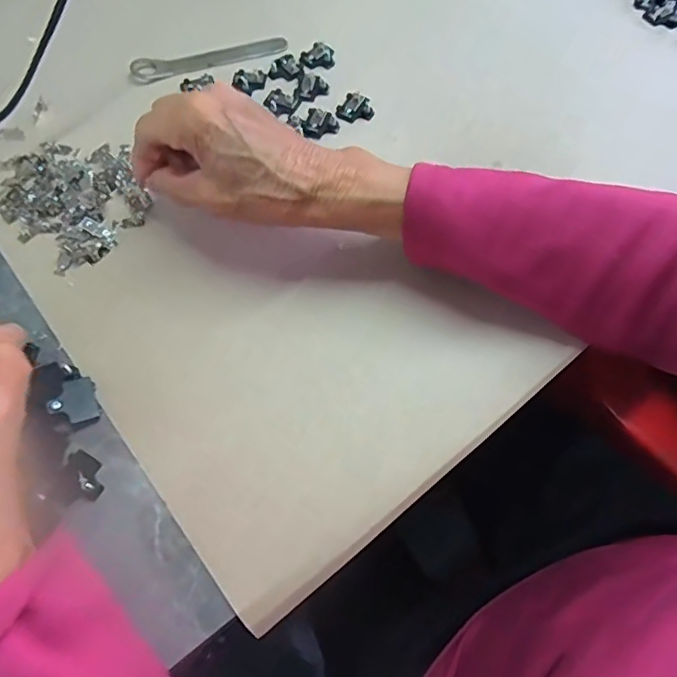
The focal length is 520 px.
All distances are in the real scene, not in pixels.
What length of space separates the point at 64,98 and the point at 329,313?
0.874ft

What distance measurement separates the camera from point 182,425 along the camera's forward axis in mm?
273

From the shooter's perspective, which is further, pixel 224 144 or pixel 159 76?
pixel 159 76

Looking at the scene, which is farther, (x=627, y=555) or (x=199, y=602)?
(x=627, y=555)

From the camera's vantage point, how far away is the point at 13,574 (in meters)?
0.17

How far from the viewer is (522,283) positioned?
0.26 metres

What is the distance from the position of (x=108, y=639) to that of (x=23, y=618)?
0.04 m

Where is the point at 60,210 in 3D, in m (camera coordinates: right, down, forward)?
(-0.177, -0.082, 0.332)

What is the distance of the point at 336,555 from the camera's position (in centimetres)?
24.8

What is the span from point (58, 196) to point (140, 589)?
24.6cm

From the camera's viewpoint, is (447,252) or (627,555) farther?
(627,555)

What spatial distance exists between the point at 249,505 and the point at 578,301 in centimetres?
19.4

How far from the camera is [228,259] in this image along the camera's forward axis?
0.32 metres

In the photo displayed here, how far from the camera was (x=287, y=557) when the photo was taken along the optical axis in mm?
244

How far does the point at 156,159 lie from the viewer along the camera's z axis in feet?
0.97

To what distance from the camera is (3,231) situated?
328mm

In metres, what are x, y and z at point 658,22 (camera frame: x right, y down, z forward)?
(0.245, -0.242, 0.400)

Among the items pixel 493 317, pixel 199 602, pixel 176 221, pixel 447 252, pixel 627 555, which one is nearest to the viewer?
pixel 199 602

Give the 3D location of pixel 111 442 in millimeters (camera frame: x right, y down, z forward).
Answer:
(-118, 54, 271)

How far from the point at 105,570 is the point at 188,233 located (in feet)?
0.64

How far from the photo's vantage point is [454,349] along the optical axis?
11.29 inches

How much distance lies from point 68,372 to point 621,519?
0.43m

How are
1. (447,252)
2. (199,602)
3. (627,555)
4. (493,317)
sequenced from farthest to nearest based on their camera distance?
1. (627,555)
2. (493,317)
3. (447,252)
4. (199,602)
